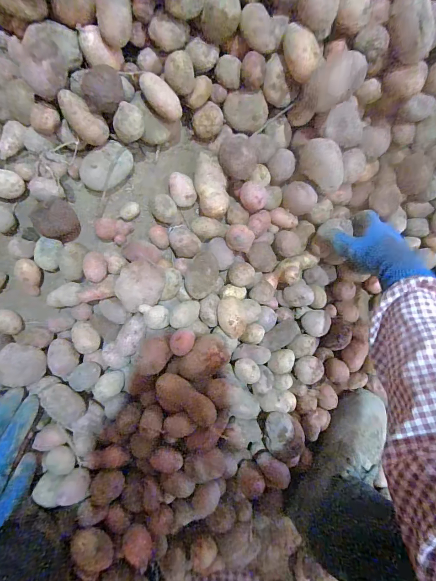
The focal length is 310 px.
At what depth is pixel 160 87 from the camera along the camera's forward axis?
1.289ft

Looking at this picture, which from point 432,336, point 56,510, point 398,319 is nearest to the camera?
point 432,336

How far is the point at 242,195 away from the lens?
45.1 centimetres

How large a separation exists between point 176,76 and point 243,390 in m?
0.424

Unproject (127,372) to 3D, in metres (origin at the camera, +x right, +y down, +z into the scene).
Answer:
(-0.136, 0.123, 0.464)

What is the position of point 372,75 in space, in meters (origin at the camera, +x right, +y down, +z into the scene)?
(0.213, -0.297, 0.429)

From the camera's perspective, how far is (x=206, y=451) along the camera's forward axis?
0.430 m

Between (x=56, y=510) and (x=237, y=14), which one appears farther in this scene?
(x=56, y=510)

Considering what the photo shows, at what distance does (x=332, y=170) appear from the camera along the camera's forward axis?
43.1 cm

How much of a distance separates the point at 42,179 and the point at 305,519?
61.4cm

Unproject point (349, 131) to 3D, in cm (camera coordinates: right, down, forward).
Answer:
(18.6, -22.4, 43.8)

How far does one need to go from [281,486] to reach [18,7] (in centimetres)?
71.9

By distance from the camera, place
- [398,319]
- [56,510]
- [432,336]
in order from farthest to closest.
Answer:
[56,510], [398,319], [432,336]

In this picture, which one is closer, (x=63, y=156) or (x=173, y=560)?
(x=63, y=156)

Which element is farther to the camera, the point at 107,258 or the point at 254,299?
the point at 254,299

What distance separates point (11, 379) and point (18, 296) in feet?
0.373

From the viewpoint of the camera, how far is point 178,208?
0.465 metres

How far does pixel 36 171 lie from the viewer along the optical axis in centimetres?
42.2

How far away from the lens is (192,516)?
0.446 meters

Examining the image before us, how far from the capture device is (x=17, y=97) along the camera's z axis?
1.286 feet

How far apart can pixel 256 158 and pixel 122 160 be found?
18.5 centimetres

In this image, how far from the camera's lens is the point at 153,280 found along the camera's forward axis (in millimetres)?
423

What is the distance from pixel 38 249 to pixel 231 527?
49.7 cm
